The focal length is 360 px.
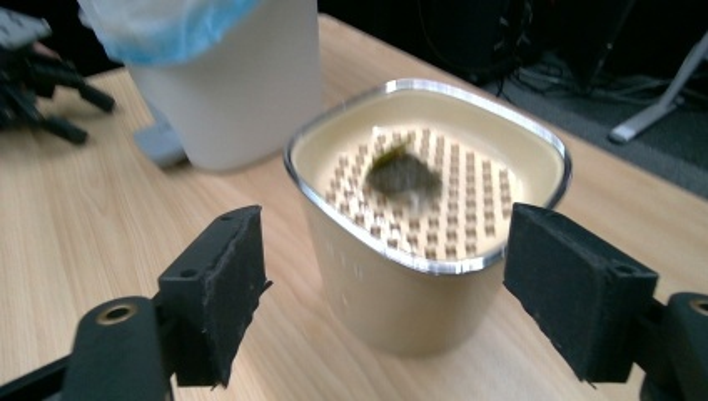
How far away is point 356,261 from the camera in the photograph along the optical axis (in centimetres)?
19.3

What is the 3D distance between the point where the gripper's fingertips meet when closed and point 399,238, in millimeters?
87

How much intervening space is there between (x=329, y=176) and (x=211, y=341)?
0.559 feet

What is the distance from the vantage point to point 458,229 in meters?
0.200

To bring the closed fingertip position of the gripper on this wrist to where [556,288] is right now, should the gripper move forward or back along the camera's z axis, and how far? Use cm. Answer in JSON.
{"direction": "back", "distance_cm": 3.4}

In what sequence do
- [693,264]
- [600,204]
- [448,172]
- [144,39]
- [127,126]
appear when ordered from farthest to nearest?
[127,126], [600,204], [693,264], [144,39], [448,172]

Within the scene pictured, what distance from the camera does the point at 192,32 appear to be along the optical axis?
0.264 meters

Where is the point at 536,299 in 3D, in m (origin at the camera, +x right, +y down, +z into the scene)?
(0.044, 0.024, 0.086)

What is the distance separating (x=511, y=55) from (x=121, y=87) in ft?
5.805

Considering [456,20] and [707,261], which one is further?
[456,20]

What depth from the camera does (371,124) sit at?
254 mm

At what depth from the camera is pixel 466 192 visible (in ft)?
0.725

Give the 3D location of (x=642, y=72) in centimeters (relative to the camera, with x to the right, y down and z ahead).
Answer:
(137.0, -60.5, 170.9)

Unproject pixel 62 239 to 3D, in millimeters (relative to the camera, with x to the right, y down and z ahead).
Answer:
(-270, 37, 334)

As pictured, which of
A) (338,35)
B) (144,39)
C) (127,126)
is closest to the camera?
(144,39)

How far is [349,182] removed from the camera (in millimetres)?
227

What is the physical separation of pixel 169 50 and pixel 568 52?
1.946 m

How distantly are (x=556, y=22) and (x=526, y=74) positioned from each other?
309 mm

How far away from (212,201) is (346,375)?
0.216 m

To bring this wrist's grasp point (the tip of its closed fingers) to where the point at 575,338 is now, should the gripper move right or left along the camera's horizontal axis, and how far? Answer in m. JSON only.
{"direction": "right", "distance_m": 0.036}

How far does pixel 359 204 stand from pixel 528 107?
1.690 metres

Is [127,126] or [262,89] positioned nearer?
[262,89]

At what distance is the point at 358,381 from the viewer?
0.244 m

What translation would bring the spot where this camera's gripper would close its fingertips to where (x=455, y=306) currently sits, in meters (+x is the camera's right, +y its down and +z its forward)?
(0.047, 0.052, 0.087)

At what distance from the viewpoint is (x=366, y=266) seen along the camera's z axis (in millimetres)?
189

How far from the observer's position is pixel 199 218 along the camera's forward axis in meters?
0.348

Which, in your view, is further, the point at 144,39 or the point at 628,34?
the point at 628,34
